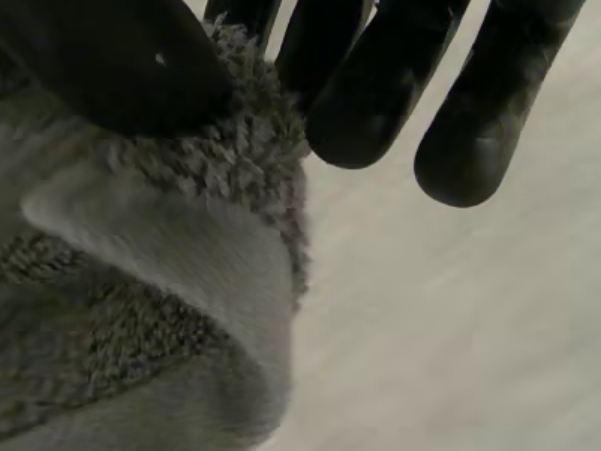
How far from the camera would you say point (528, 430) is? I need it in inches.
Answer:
22.2 inches, roughly.
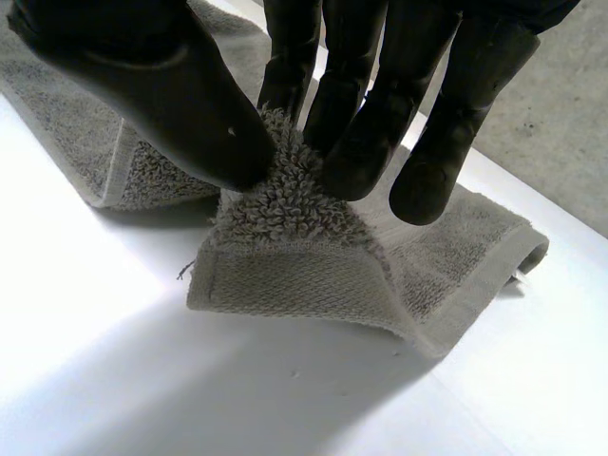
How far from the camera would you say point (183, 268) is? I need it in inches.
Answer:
7.3 inches, roughly.
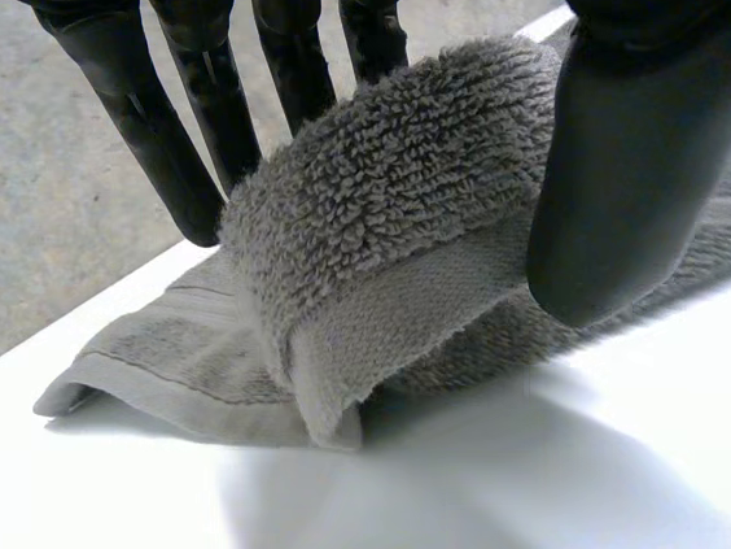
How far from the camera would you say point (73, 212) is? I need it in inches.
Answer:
24.0 inches, roughly.
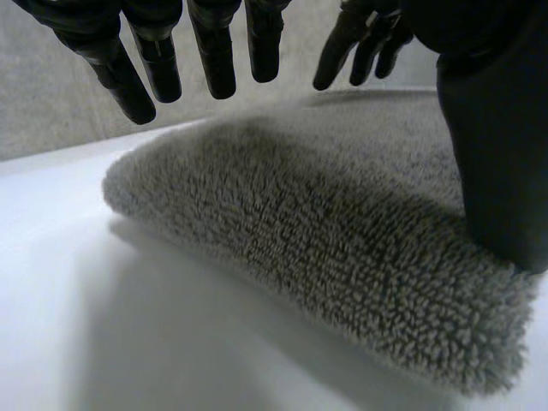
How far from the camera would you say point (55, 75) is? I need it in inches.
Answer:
21.0 inches, roughly.
